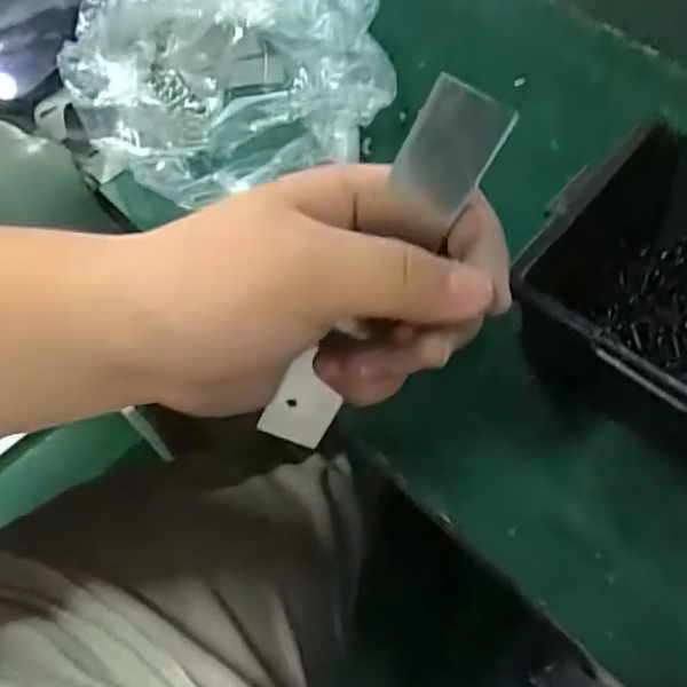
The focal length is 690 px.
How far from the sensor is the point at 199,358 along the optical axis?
0.21 meters

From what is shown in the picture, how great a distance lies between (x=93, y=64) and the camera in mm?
343

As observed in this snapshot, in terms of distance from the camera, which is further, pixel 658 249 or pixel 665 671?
pixel 658 249

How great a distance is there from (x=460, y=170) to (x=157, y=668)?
0.948ft

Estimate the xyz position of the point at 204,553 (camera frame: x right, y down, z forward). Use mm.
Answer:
(-97, 147, 479)

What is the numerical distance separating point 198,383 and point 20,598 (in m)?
0.24

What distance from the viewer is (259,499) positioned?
0.50 meters

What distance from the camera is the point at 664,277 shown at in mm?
304

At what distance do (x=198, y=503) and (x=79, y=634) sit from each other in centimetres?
14.5

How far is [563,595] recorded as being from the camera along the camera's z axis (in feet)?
0.82

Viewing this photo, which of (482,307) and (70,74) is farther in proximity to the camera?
(70,74)

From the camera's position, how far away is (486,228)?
0.677 ft

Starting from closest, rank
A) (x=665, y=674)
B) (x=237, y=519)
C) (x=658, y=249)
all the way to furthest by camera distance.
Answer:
(x=665, y=674)
(x=658, y=249)
(x=237, y=519)

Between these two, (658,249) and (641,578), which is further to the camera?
(658,249)

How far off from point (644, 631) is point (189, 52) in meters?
0.34

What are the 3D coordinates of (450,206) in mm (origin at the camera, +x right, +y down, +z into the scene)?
(33, -42, 212)

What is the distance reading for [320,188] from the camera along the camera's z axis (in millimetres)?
210

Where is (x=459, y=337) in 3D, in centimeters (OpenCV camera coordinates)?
(3.6, -0.2, 21.2)

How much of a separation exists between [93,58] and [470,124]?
0.769 feet

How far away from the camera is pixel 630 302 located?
0.30 metres

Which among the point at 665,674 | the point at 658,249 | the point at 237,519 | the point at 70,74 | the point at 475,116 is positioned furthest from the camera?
the point at 237,519

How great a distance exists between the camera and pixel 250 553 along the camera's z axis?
483 millimetres

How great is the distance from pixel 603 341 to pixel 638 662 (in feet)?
0.37
